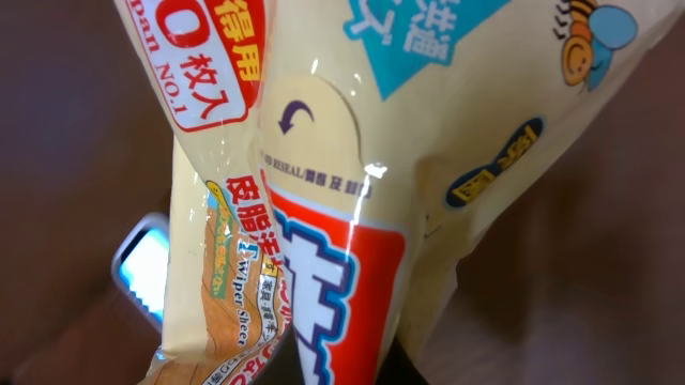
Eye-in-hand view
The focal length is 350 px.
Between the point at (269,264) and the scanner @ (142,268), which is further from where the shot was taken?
scanner @ (142,268)
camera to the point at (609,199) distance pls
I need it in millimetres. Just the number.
219
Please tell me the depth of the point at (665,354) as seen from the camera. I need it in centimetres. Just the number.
20.2
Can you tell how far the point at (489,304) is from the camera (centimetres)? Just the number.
24.9
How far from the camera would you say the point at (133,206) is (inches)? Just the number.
14.4
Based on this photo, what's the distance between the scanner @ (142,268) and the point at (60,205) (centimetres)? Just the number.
10.3
